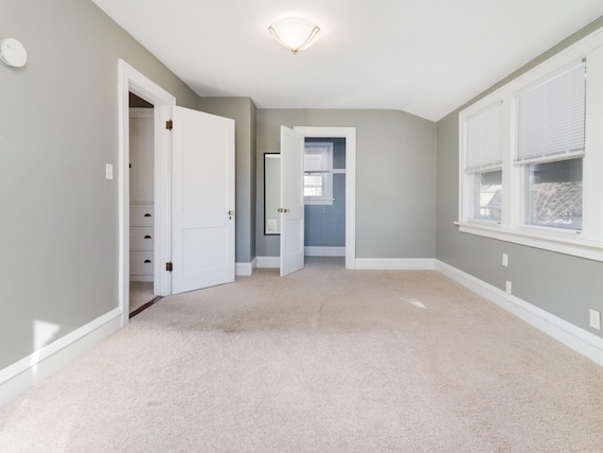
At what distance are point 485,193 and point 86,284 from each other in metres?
3.97

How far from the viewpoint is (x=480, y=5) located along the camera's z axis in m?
2.19

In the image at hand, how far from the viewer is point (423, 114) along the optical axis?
15.3ft

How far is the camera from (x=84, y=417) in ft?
4.88

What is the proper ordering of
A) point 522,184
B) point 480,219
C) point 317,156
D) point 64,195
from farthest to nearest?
1. point 317,156
2. point 480,219
3. point 522,184
4. point 64,195

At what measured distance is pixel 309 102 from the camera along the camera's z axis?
4550mm

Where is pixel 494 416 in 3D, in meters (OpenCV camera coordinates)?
(0.89, 0.88, 1.48)

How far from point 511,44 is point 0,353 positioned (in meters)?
3.92

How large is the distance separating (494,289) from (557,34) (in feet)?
7.28

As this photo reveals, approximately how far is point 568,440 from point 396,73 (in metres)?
3.31

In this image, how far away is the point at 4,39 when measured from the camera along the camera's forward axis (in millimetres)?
1583

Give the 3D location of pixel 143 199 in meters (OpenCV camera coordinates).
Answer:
(-1.95, -0.33, 3.99)

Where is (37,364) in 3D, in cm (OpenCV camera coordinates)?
(-146, 76, 180)

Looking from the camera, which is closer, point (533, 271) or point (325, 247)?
point (533, 271)

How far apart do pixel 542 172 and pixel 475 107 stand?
1.23 m

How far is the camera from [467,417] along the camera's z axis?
1479 mm

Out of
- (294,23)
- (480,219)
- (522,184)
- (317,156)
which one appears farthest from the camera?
(317,156)

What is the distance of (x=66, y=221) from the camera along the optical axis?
2.02m

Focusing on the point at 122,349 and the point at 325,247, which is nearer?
the point at 122,349

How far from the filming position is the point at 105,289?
7.97ft

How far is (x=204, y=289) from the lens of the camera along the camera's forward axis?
3756 mm

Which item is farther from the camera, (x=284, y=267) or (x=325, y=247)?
(x=325, y=247)

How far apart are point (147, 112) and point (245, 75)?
1.26 metres
